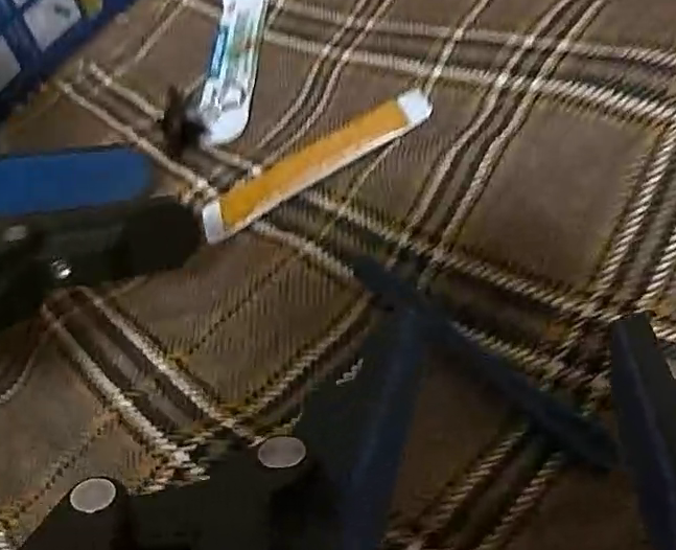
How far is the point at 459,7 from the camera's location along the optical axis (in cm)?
19.1

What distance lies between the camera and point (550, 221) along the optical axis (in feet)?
0.47

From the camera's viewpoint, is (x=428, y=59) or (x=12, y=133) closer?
(x=428, y=59)

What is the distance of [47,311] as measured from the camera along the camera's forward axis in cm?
17.8

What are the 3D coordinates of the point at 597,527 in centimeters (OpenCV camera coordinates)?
(4.6, 5.0, 11.0)

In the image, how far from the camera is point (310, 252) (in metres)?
0.18

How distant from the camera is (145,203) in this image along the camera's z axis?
0.15 metres

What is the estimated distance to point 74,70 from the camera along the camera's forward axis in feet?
0.88

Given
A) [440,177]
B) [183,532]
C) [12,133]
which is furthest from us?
[12,133]

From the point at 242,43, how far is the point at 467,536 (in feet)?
0.64

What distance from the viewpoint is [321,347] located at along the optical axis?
0.517 feet

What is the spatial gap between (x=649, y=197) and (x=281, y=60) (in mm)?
147

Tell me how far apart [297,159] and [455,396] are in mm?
90

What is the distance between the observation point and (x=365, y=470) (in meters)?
0.08

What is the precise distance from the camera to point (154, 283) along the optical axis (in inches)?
7.08

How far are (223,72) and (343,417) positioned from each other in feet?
0.59

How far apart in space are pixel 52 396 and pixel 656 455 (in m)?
0.15

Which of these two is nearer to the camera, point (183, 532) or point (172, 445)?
point (183, 532)

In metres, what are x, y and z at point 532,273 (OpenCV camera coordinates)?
(0.044, 0.000, 0.143)

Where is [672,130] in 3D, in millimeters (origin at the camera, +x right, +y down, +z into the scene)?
(77, -33, 132)

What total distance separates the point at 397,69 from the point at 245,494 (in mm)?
150

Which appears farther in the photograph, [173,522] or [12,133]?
[12,133]

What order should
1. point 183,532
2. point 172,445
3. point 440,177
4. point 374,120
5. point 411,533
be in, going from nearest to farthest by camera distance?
point 183,532 → point 411,533 → point 172,445 → point 440,177 → point 374,120
